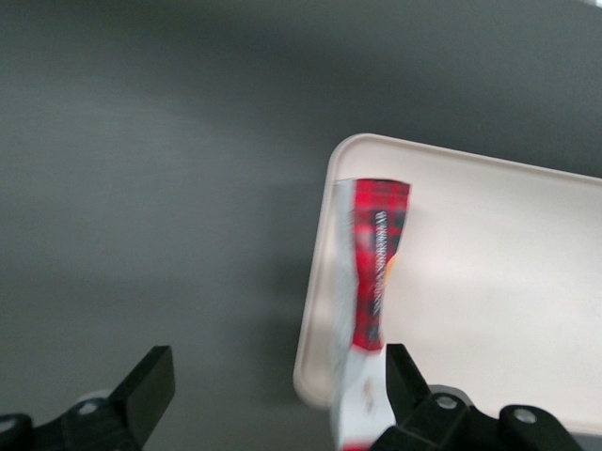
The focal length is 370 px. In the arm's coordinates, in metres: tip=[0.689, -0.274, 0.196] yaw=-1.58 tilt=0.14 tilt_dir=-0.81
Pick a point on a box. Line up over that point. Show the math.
Box: pixel (376, 272)
Where the gripper would land: (271, 271)
Gap right in the picture ≈ 0.069 m
Gap up in the picture ≈ 0.018 m
Picture right, in the arm's axes = (cos(yaw), sin(yaw)) = (cos(-1.58), sin(-1.58)) = (-0.009, -1.000)
Picture up, in the arm's axes = (-sin(yaw), cos(yaw)) = (1.000, -0.009)
Move = gap right × picture right + gap up × picture up = 0.069 × (-0.009, -1.000) + 0.018 × (1.000, -0.009) = (0.017, -0.069) m
Target = tip + move = (0.689, -0.274) + (0.017, -0.069) = (0.706, -0.343) m
Distance to move = √(0.017² + (-0.069)²) = 0.071 m
Already lined up (within 0.02 m)? 0.071 ≥ 0.02, so no
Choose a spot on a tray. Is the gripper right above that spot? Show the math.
Tray: pixel (498, 301)
Where the gripper would land: (271, 271)
Gap right in the picture ≈ 0.233 m
Gap up in the picture ≈ -0.040 m
Picture right, in the arm's axes = (cos(yaw), sin(yaw)) = (cos(-1.58), sin(-1.58)) = (-0.009, -1.000)
Picture up, in the arm's axes = (-sin(yaw), cos(yaw)) = (1.000, -0.009)
Move = gap right × picture right + gap up × picture up = 0.233 × (-0.009, -1.000) + (-0.040) × (1.000, -0.009) = (-0.042, -0.233) m
Target = tip + move = (0.689, -0.274) + (-0.042, -0.233) = (0.647, -0.507) m
Distance to move = √((-0.042)² + (-0.233)²) = 0.237 m
Lined up (within 0.02 m)? 0.237 ≥ 0.02, so no
